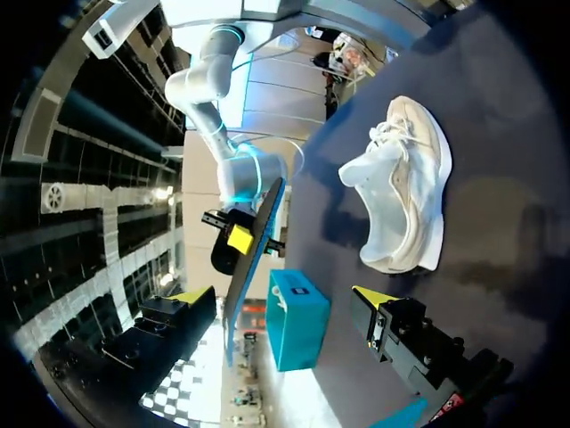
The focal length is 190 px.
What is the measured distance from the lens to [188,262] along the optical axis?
8.204ft

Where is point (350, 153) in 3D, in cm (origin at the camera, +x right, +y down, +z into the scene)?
(19.2, -18.5, 49.6)

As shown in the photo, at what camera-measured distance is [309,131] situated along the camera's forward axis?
88.60 inches

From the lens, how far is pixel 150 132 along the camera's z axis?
151.28 inches

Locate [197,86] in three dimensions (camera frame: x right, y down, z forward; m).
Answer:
(-0.225, -0.345, 0.364)

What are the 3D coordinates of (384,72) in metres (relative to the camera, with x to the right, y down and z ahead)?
(0.245, -0.354, 0.305)

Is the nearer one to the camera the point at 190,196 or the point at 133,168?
the point at 190,196

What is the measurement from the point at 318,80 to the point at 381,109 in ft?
8.366

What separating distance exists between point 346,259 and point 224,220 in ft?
1.140

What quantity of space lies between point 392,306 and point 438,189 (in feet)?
0.751

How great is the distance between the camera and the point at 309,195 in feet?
2.742

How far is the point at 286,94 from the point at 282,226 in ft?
5.751

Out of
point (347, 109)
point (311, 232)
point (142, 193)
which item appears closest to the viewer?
point (347, 109)

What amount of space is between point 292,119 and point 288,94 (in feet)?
1.323

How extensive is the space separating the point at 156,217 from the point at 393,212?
6504 millimetres

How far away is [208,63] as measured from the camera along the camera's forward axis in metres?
0.350

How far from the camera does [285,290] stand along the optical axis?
0.612m

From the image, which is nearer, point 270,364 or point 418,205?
point 418,205

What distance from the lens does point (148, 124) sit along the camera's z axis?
143.47 inches

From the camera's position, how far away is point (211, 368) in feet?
14.536

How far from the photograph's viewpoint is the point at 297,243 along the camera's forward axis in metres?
0.959

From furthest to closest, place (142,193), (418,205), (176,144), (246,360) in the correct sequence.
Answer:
(176,144) → (246,360) → (142,193) → (418,205)

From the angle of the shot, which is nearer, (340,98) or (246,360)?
(340,98)
